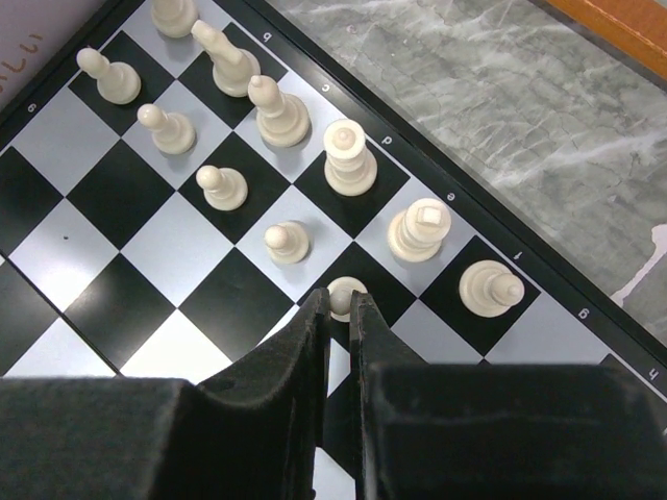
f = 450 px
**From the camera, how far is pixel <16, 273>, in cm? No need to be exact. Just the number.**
18

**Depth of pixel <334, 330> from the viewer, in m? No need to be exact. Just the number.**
0.16

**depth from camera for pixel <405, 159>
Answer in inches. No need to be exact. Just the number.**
7

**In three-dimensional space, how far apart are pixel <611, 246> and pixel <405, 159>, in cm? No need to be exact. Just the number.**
9

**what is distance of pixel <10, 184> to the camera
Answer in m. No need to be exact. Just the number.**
0.18

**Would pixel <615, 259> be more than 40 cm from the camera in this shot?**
No.

